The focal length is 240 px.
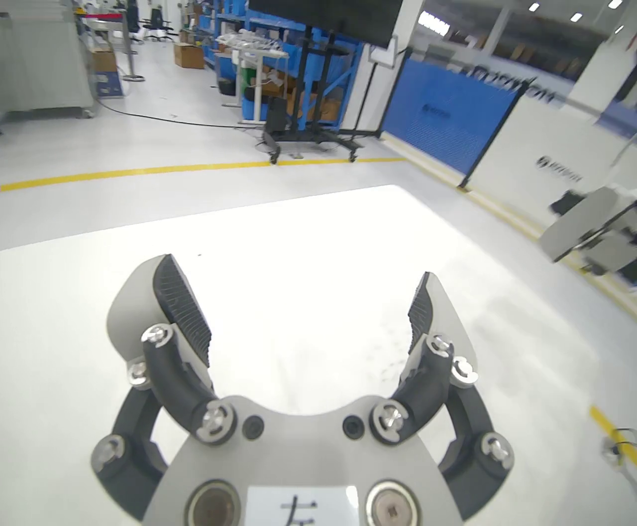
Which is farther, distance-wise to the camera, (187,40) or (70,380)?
(187,40)

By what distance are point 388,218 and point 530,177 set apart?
9.186ft

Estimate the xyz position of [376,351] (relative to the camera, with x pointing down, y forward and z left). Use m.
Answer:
(0.113, 0.304, -0.086)

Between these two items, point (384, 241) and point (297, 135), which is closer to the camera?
point (384, 241)

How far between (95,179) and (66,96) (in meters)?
1.38

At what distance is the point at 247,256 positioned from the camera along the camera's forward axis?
36.5 centimetres

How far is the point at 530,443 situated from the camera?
0.881 ft

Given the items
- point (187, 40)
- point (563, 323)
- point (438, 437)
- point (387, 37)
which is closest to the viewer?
point (438, 437)

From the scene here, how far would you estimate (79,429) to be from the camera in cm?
18.3

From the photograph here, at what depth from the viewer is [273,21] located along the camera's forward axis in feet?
9.01

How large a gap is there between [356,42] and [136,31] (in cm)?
601.4

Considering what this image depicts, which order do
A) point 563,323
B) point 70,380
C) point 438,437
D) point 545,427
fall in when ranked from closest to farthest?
point 70,380
point 438,437
point 545,427
point 563,323

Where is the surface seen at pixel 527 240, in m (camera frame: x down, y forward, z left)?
(-0.234, 2.335, -2.242)

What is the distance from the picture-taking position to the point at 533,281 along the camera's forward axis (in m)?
1.84

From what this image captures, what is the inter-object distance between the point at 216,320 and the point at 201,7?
7397 mm

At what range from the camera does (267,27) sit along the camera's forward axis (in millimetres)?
3289

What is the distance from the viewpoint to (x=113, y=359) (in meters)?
0.23

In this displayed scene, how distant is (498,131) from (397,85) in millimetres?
1405

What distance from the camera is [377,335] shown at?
322 millimetres

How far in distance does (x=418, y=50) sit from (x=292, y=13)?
1880 millimetres

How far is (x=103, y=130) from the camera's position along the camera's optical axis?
2.05 meters

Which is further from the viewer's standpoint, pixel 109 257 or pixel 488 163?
pixel 488 163

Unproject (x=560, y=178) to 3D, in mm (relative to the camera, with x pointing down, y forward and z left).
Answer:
(-810, 2087, -2388)
